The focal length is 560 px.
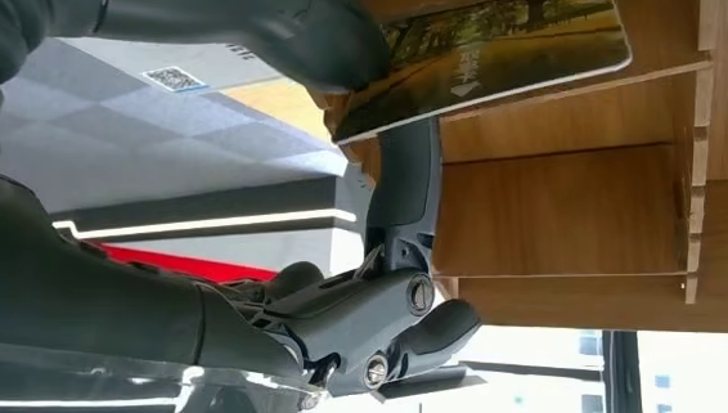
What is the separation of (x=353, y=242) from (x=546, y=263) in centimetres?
323.0

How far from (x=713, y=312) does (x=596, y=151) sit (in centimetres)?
7.2

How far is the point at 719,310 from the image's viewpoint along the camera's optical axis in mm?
199

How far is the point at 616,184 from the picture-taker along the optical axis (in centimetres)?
19.9

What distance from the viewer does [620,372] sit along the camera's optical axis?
340.3cm

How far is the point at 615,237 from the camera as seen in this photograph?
195 mm

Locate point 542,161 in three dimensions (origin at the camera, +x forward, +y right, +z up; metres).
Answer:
(0.211, 0.069, 0.017)

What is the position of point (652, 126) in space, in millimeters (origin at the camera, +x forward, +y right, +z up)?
(190, 101, 28)

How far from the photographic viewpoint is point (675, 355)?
130.41 inches

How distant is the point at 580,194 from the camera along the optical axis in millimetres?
203

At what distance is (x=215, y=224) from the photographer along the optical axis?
3.903 m

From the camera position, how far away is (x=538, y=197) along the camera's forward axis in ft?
0.683

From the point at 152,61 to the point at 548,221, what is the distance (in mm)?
181

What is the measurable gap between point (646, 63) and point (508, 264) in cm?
10.5

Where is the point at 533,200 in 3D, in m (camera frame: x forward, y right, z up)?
(0.209, 0.064, 0.003)

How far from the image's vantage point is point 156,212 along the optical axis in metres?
4.161
